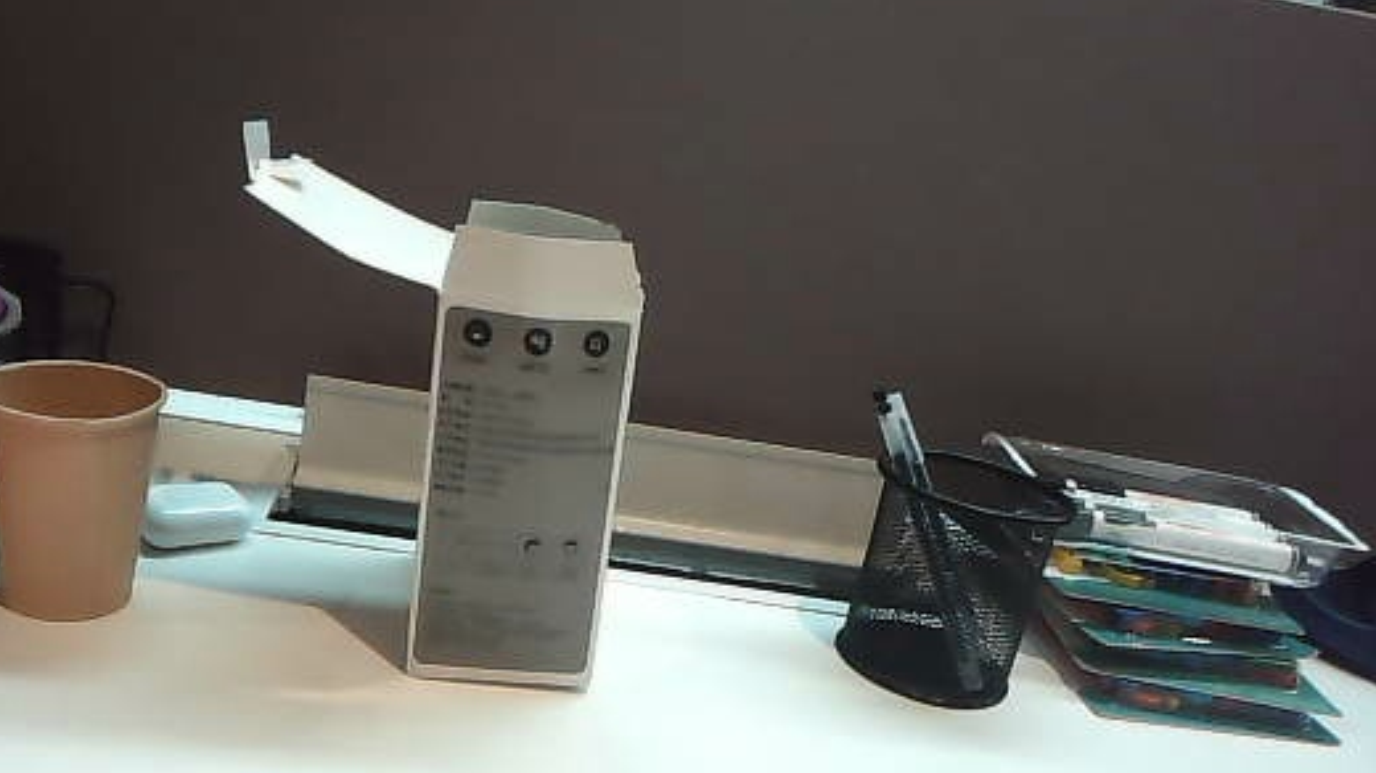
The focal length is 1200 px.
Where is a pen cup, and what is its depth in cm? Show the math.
Pixel: (943, 602)
Endpoints: (898, 693), (987, 460)
Size in the image = sqrt((987 - 898)^2 + (693 - 460)^2) = 249 px
True size: about 12.6 cm
Depth = focal length * true size / size in the image = 1200 * 12.6 / 249 = 60.7 cm
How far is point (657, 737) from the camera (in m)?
0.492
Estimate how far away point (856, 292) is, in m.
0.712
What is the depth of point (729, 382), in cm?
73.2
